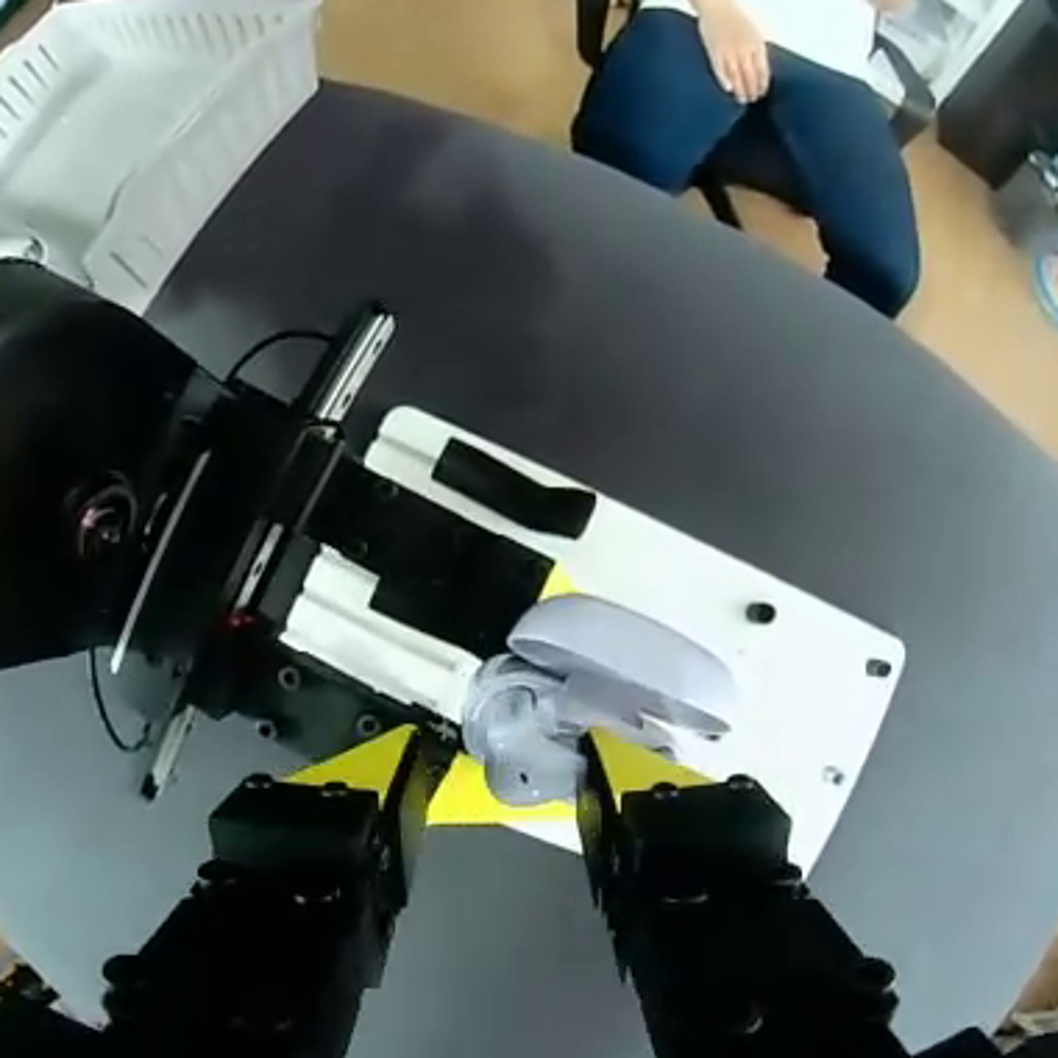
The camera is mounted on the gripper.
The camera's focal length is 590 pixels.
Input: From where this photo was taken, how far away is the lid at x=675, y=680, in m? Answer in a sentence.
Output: The lid at x=675, y=680 appears at a camera distance of 0.102 meters.
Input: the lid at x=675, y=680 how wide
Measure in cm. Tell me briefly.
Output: In reality, the lid at x=675, y=680 is 1.4 centimeters wide.
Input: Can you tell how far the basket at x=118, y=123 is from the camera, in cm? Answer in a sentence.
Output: The distance between the lens and the basket at x=118, y=123 is 29.8 centimeters.
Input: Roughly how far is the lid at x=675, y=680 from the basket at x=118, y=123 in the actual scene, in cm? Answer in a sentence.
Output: A straight line from the lid at x=675, y=680 to the basket at x=118, y=123 would be 52.2 centimeters long.
